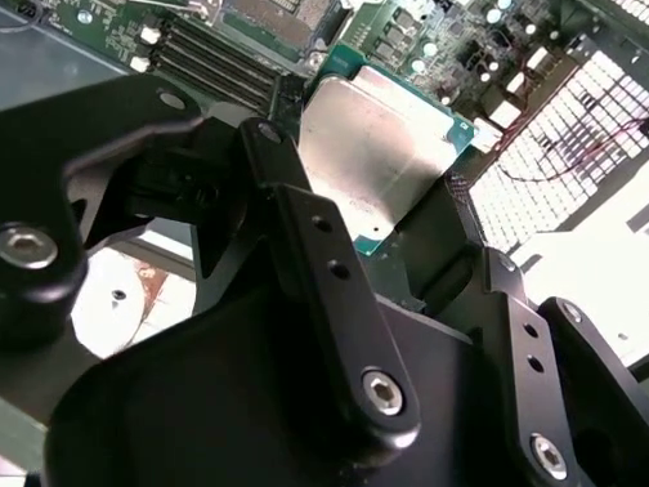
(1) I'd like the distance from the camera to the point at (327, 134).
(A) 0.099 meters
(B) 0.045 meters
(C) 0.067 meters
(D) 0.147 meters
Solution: D
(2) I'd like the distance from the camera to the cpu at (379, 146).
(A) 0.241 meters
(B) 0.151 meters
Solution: B
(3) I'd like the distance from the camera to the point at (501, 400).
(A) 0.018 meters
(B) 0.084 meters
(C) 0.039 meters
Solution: B
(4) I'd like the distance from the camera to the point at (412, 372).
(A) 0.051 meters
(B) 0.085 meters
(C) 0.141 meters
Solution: B
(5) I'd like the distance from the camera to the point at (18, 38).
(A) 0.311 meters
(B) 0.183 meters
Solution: A
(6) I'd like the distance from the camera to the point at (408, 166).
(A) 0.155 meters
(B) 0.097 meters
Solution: A
